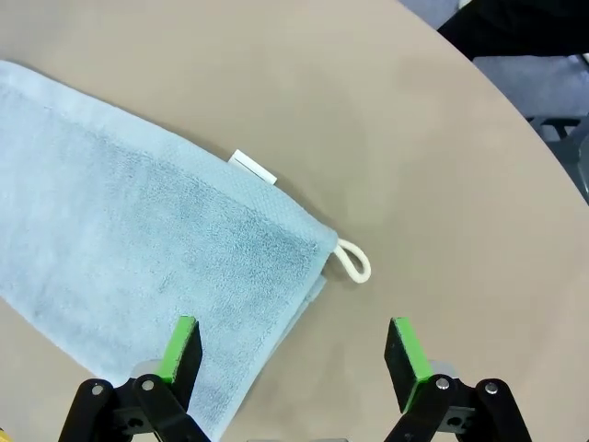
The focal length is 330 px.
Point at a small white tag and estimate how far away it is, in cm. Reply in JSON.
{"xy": [237, 158], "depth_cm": 19.6}
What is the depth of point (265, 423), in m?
0.223
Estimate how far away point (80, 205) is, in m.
0.199
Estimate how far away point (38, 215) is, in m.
0.200
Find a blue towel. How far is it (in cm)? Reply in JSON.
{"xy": [133, 230], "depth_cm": 20.1}
